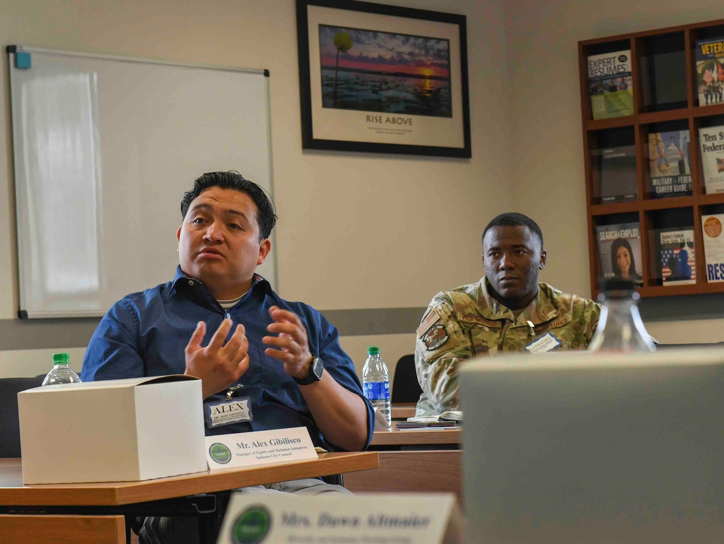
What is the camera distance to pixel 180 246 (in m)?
2.61

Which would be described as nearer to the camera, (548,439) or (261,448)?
(548,439)

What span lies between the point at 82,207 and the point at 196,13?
1.08 meters

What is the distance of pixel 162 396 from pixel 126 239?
10.5ft

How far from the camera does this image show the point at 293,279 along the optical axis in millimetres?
5342

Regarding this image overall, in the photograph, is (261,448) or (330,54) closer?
(261,448)

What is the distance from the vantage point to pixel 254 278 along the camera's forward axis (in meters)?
2.60

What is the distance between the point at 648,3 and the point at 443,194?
1.43 m

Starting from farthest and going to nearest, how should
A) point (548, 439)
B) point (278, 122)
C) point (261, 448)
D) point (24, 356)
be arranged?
point (278, 122)
point (24, 356)
point (261, 448)
point (548, 439)

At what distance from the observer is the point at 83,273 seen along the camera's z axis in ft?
15.3

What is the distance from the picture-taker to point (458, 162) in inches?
236

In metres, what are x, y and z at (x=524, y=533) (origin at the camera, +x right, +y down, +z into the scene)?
(0.11, 0.17, 0.74)

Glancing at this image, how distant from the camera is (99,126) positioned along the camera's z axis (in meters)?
4.73

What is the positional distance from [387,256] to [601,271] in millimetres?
1116

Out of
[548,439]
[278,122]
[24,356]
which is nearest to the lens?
[548,439]

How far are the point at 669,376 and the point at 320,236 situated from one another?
478 cm

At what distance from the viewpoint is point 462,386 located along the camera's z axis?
77 centimetres

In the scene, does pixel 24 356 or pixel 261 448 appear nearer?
pixel 261 448

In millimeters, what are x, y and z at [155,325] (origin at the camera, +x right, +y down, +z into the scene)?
(-448, 115, 2419)

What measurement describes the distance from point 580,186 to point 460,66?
2.97 ft

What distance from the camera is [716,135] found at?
5.48m

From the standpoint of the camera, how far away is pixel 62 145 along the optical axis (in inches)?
182

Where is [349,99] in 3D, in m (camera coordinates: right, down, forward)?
(-0.06, -0.86, 5.56)
